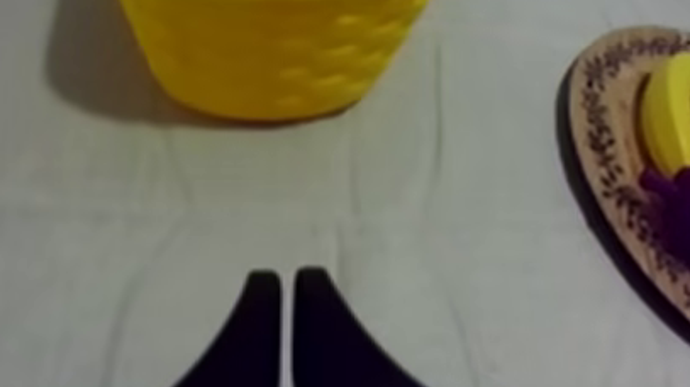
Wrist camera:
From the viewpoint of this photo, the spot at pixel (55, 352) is 27.7 cm away.
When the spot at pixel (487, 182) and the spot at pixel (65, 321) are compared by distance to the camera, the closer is the spot at pixel (65, 321).
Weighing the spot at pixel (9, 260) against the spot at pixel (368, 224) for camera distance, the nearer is the spot at pixel (9, 260).
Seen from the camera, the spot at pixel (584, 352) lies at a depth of 33.2 cm.
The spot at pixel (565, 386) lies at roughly 31.7 cm from the camera.
